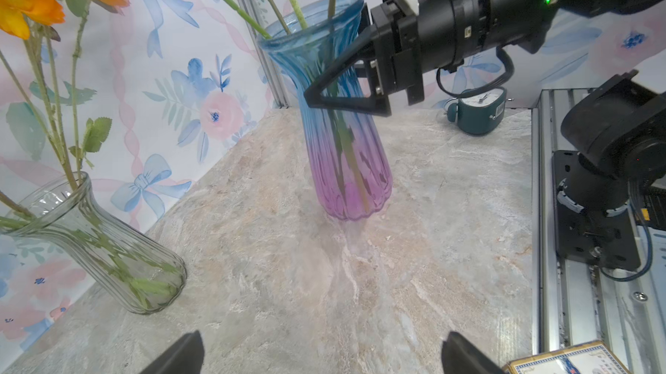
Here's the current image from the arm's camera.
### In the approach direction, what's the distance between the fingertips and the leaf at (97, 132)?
28.2 cm.

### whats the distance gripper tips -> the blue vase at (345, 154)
About 22.3 cm straight-line.

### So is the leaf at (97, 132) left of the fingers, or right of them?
That's left.

